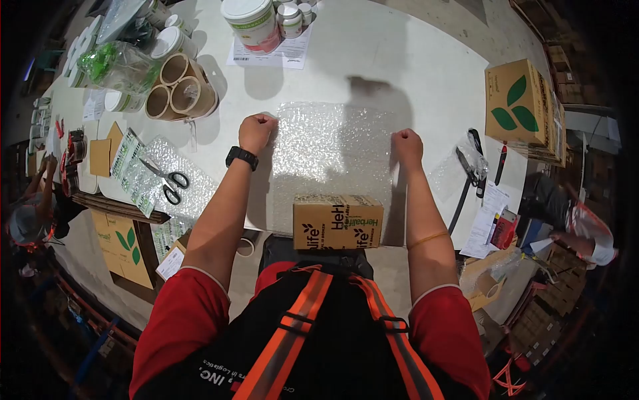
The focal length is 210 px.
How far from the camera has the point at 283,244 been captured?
58.2 centimetres

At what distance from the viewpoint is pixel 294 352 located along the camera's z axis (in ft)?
0.603

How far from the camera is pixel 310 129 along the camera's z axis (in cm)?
47.2

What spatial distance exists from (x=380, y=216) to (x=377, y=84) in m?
0.345

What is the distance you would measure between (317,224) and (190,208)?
1.219 feet

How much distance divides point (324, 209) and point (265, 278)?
233mm

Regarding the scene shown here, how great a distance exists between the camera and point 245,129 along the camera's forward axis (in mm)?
396

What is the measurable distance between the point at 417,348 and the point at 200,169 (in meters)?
0.609

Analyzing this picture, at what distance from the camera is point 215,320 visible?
204 mm

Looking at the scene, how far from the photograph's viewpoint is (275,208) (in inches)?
20.54

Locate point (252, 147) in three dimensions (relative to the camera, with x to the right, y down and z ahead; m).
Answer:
(-0.125, -0.110, 0.382)

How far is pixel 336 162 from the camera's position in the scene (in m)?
0.494

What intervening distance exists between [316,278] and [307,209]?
0.141 metres

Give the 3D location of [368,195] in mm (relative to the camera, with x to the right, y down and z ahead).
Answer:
(140, -18, 524)

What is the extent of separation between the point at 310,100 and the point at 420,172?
30.8 centimetres

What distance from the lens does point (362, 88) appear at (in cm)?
45.8

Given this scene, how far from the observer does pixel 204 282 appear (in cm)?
23.1

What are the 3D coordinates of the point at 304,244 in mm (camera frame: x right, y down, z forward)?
(-24, 90, 433)
